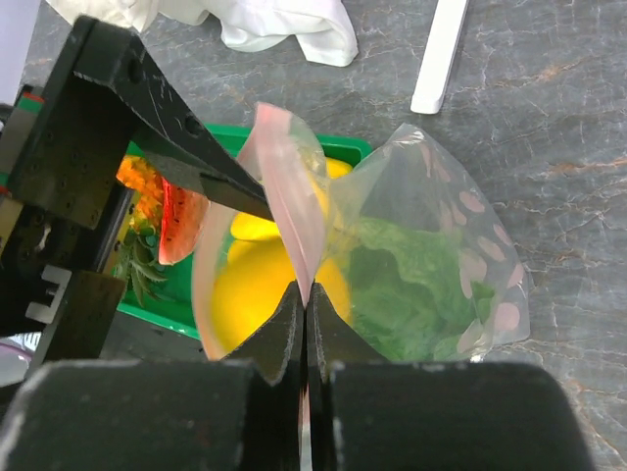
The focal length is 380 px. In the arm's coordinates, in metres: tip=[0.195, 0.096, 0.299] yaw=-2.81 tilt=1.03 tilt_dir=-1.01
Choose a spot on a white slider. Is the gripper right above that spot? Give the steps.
White slider: pixel (427, 98)
Spot straight below the gripper: (406, 284)
Offset right in the image ≈ 0.033 m
Offset up in the image ≈ 0.195 m
Image right, in the arm's axes = (cos(yaw), sin(yaw)) = (cos(-2.81), sin(-2.81)) = (-0.946, -0.326)
Image up, in the arm's axes = (-sin(yaw), cos(yaw)) = (0.326, -0.946)
Move = offset right · image right + offset up · image up = 0.033 · (-0.946, -0.326) + 0.195 · (0.326, -0.946) = (0.032, -0.195) m
Goal = tip + move = (0.195, 0.096) + (0.032, -0.195) = (0.227, -0.099) m
Length of the move = √(0.032² + (-0.195)²) = 0.198 m
Lined up (within 0.02 m)? 0.198 ≥ 0.02, so no
